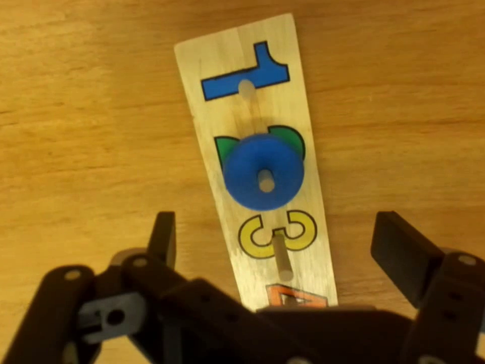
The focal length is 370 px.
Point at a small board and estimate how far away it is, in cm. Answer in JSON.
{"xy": [210, 55], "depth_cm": 17.1}
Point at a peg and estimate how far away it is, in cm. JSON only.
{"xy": [267, 181], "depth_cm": 17.4}
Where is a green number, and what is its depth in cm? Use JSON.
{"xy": [293, 136], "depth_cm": 18.3}
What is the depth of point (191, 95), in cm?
17.8
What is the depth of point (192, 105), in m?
0.180
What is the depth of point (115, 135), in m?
0.192
